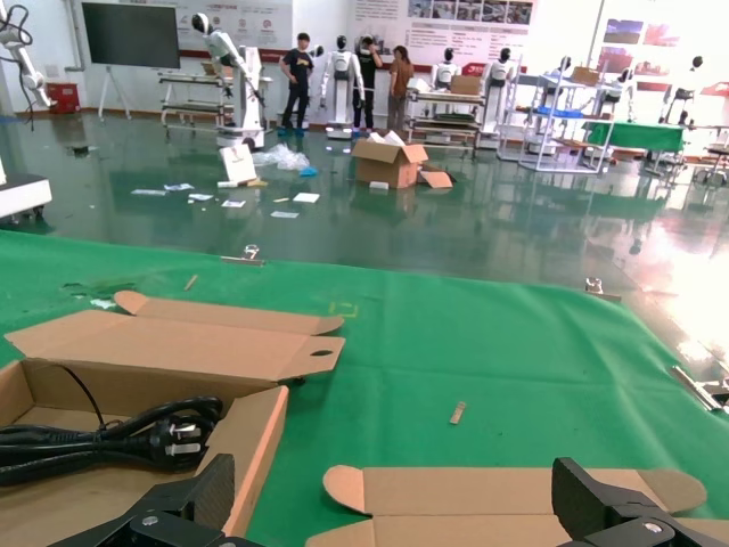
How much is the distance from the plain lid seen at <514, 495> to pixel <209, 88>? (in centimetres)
It comes to 599.2 cm.
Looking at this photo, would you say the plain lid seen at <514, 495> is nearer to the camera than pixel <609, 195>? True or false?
True
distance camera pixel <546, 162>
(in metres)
The depth is 5.058 m.
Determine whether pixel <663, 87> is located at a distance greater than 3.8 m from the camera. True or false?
True
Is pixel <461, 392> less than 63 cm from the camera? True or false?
True
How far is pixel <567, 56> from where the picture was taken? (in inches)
I'd estimate 202.8 in.
